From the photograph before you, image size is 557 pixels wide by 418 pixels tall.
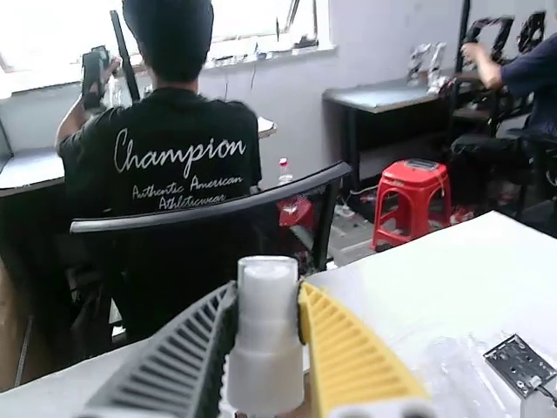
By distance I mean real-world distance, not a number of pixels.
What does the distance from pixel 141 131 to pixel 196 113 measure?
120 mm

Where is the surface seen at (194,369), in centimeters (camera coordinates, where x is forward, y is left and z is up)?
(8.7, 1.9, -3.5)

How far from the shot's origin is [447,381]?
48.2 centimetres

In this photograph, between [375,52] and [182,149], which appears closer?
[182,149]

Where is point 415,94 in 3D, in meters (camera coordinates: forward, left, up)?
(1.980, -0.684, 0.581)

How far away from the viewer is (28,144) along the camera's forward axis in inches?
75.04

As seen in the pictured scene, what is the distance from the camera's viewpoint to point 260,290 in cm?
12.3

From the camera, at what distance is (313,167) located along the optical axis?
98.30 inches

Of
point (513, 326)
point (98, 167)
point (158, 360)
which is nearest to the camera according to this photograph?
point (158, 360)

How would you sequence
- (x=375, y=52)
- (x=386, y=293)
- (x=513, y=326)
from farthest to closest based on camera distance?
1. (x=375, y=52)
2. (x=386, y=293)
3. (x=513, y=326)

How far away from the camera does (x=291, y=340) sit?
12.5 cm

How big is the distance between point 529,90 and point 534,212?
1.925ft

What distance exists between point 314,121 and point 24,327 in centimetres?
177.6

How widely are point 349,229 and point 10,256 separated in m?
1.516

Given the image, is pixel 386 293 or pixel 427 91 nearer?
pixel 386 293

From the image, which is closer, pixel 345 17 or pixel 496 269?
pixel 496 269

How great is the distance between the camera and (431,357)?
0.517 metres

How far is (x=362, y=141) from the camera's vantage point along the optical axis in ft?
7.483

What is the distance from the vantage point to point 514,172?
1.570 meters

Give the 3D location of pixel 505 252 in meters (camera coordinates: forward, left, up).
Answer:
(0.697, -0.399, -0.076)

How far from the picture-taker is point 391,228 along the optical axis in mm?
1920

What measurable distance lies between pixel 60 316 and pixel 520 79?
1.969m

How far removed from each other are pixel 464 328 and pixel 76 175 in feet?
2.640
